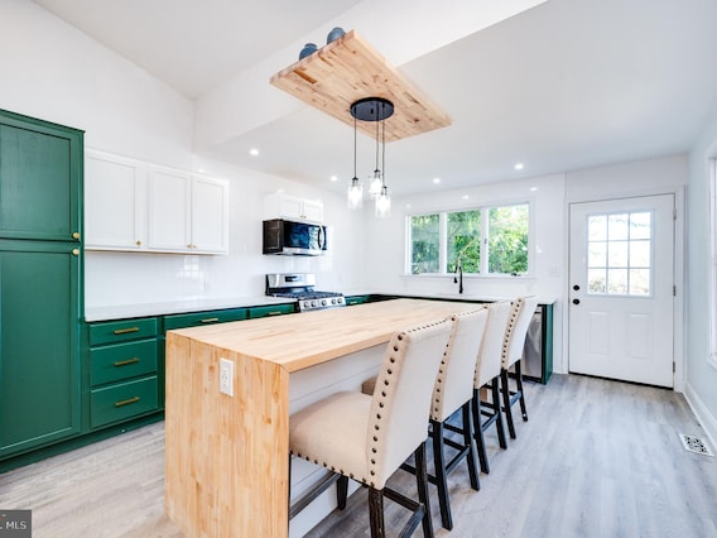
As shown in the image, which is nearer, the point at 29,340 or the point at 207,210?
the point at 29,340

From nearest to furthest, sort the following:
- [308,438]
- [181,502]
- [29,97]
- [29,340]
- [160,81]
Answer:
[308,438], [181,502], [29,340], [29,97], [160,81]

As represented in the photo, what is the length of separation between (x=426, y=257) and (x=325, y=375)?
12.6 feet

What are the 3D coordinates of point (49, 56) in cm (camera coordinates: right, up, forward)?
(-234, 161, 256)

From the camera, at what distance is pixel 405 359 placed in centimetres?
115

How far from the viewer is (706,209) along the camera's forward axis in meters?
2.88

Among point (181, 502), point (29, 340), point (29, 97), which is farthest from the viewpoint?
point (29, 97)

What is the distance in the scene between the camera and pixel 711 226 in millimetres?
2764

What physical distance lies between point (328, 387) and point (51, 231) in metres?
2.02

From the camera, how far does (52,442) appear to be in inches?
85.9

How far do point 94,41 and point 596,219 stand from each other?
5.19 meters

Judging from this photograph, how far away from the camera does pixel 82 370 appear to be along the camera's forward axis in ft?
7.54

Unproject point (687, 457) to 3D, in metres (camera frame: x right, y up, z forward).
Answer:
(2.13, -1.23, 2.33)

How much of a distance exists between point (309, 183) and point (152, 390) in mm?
3121

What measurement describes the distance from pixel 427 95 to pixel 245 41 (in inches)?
58.8

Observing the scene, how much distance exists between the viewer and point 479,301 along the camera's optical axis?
13.6 ft

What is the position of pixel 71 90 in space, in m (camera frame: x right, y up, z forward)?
(-2.27, 1.41, 2.69)

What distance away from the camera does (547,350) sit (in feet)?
12.6

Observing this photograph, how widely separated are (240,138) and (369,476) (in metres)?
2.90

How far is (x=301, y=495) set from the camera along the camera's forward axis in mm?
1574

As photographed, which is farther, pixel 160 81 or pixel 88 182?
pixel 160 81

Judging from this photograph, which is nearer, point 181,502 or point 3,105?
point 181,502

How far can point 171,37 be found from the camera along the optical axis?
8.89 ft
